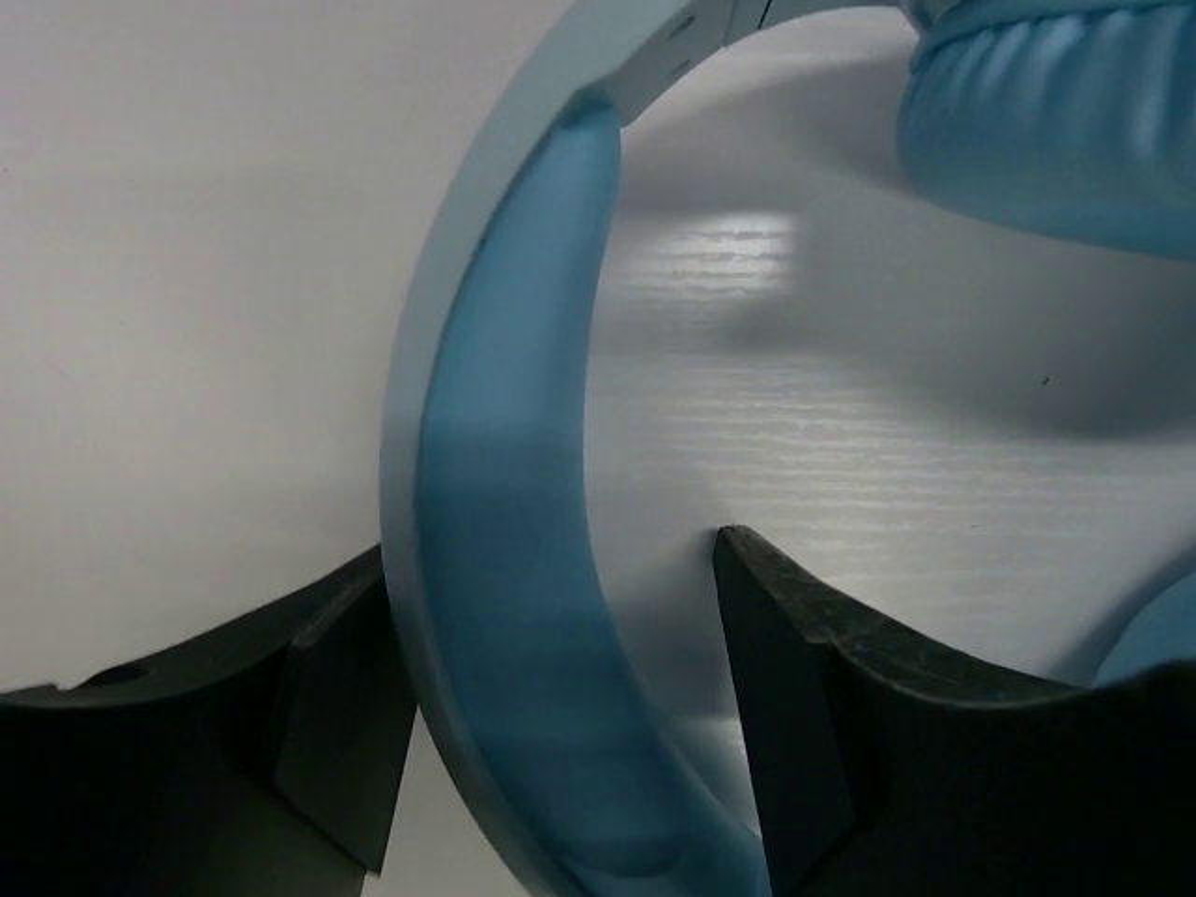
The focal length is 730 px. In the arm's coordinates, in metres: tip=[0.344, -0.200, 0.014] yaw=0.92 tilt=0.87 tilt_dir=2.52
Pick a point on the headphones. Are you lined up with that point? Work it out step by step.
Headphones: pixel (542, 724)
Spot straight below the gripper: (574, 538)
Gap right in the picture ≈ -0.002 m
Gap up in the picture ≈ -0.023 m
Picture right, in the arm's axes = (cos(yaw), sin(yaw)) = (cos(0.92), sin(0.92)) = (0.606, 0.796)
Picture up, in the arm's axes = (-sin(yaw), cos(yaw)) = (-0.796, 0.606)
Move = gap right × picture right + gap up × picture up = -0.002 × (0.606, 0.796) + (-0.023) × (-0.796, 0.606) = (0.017, -0.016) m
New position = tip + move = (0.344, -0.200) + (0.017, -0.016) = (0.361, -0.216) m
Distance to move = √(0.017² + (-0.016)²) = 0.023 m
Lined up (within 0.02 m)? 0.023 ≥ 0.02, so no
